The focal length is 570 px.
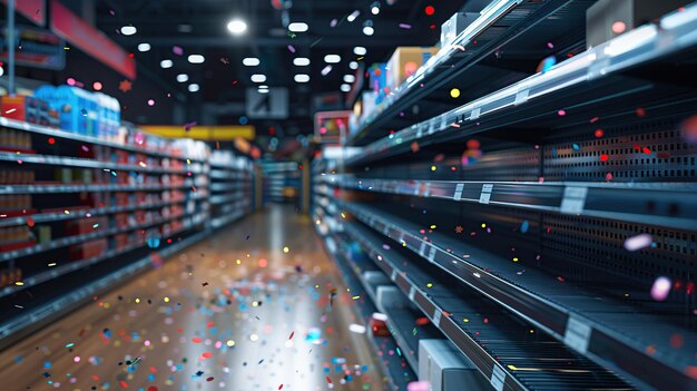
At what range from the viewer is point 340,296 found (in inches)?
233

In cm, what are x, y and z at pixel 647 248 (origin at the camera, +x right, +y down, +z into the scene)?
(97, 17, 186)

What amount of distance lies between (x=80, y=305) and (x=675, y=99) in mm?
5208

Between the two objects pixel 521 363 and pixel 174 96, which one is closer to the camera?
pixel 521 363

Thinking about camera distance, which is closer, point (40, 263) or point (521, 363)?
point (521, 363)

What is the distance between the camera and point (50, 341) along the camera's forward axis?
4.18m

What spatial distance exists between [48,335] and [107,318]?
698mm

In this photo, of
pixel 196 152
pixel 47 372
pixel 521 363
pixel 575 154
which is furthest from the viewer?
pixel 196 152

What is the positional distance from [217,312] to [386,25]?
5245mm

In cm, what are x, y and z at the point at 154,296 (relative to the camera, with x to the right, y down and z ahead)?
(-203, 106, 601)

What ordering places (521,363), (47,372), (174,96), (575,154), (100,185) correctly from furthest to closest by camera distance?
(174,96) → (100,185) → (47,372) → (575,154) → (521,363)

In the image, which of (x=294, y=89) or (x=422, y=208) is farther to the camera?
(x=294, y=89)

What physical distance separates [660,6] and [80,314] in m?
5.05

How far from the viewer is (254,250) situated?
1028 cm

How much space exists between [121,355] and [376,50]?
23.5 ft

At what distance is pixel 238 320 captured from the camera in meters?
4.82

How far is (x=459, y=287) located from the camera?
3.19m

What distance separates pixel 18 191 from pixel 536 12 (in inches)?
153

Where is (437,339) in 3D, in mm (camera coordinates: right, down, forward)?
(456, 740, 2959)

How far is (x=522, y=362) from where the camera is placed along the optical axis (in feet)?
5.94

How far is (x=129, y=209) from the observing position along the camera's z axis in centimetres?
757

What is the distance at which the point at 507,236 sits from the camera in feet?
9.82

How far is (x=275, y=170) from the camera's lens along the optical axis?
3703 cm
